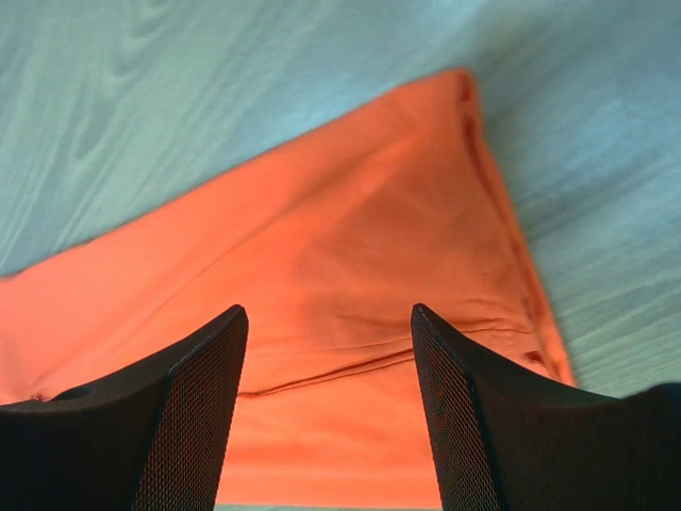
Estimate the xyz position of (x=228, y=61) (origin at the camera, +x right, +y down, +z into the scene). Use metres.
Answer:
(-0.047, -0.080, 0.169)

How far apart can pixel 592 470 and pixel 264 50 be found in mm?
167

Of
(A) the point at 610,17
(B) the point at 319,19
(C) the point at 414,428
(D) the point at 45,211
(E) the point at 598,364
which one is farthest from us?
(D) the point at 45,211

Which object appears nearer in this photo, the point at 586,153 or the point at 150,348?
the point at 586,153

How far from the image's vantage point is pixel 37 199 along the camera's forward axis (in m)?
0.247

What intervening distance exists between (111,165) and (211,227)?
2.59 inches

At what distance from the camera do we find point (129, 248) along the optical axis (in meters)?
0.235

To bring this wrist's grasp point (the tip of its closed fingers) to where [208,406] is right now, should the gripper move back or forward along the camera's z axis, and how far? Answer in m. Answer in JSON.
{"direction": "back", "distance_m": 0.044}

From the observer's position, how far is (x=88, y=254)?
0.817 ft

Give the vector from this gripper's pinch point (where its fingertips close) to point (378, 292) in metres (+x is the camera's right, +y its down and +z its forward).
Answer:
(0.022, -0.004, 0.040)

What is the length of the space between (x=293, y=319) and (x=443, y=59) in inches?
5.43

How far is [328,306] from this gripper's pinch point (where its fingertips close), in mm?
54

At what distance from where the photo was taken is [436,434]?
4.24 inches

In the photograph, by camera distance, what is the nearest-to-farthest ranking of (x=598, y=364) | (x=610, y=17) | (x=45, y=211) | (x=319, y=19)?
(x=610, y=17)
(x=319, y=19)
(x=598, y=364)
(x=45, y=211)

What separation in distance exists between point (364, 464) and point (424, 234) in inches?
6.25

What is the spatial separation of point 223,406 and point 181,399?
0.032 m

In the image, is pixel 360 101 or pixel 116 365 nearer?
pixel 360 101

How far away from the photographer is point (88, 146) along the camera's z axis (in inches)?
8.46

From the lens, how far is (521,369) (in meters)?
0.087

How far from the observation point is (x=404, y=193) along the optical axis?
0.165 m

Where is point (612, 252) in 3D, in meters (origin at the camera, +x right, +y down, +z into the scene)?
(0.099, -0.002, 0.152)

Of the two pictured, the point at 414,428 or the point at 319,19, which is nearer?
the point at 319,19

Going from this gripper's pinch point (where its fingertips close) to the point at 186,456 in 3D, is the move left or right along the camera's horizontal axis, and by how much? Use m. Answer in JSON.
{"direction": "left", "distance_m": 0.028}

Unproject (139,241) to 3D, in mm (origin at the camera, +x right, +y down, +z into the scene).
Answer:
(-113, -9, 230)

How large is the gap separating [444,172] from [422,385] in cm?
7.7

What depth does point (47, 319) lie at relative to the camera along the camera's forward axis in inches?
11.94

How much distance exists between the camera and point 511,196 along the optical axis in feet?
0.510
